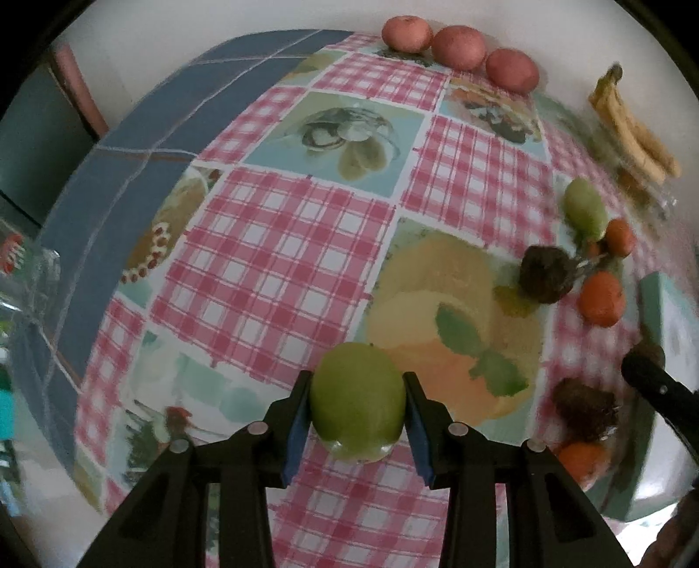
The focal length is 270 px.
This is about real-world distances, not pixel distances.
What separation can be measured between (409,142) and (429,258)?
4.08 inches

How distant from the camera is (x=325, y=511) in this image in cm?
10.9

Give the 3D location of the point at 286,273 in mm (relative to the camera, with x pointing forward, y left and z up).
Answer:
(146, 38, 19)

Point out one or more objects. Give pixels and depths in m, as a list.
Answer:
- green fruit [358, 402]: 0.086 m

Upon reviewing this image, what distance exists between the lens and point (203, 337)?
0.440 feet

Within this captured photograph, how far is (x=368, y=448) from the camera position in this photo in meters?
0.085

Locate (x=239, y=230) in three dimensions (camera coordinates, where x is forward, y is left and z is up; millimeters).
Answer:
(153, 72, 48)

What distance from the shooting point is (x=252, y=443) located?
6.5cm

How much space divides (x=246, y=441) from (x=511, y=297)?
157 mm

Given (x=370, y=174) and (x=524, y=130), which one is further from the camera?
(x=524, y=130)

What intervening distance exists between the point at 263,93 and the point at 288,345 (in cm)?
25.9

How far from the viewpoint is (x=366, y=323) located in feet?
0.456

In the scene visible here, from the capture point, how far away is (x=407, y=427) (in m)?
0.095

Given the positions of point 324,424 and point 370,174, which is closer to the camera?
point 324,424

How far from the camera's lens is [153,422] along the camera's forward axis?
0.117 metres

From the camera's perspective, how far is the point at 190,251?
14.9cm

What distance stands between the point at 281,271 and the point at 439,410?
0.109 meters

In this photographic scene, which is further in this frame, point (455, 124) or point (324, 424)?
point (455, 124)
